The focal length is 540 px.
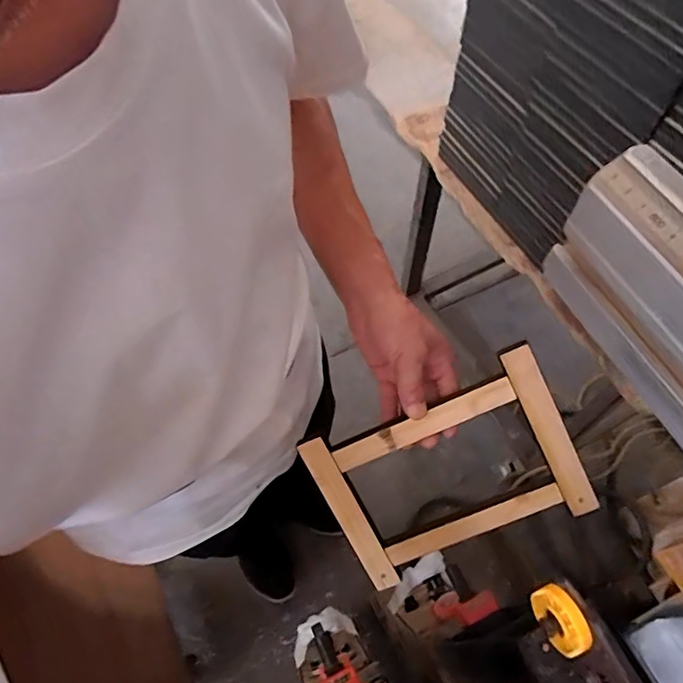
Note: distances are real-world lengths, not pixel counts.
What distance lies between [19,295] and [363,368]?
1493 millimetres

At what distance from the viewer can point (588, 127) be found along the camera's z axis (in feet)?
2.368

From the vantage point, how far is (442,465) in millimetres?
1528

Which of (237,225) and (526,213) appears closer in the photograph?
(237,225)

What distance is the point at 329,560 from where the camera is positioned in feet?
4.413

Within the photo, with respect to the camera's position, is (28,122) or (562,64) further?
(562,64)

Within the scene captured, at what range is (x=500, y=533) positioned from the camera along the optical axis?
4.361 ft

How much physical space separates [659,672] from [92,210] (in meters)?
0.443

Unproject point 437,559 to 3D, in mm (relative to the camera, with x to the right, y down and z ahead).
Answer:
(169, 384, 940)

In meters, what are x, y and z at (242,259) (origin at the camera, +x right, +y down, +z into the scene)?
(-0.055, -0.046, 0.301)

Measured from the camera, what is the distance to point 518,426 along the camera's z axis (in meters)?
1.389

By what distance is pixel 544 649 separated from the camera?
1.454ft

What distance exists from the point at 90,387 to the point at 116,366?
1.5 cm

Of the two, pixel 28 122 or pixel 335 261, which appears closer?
pixel 28 122

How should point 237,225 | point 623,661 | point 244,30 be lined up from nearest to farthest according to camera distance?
point 244,30
point 237,225
point 623,661

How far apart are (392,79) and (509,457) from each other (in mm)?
1997

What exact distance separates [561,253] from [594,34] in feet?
1.730

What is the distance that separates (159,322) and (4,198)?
9.6 cm

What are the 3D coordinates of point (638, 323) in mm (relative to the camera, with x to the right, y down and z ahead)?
(147, -9, 265)

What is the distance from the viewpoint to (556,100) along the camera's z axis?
75.3cm

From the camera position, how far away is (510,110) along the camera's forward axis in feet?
2.789

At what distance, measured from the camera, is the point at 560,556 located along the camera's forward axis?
56.44 inches

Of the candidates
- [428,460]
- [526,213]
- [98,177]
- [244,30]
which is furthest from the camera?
[428,460]
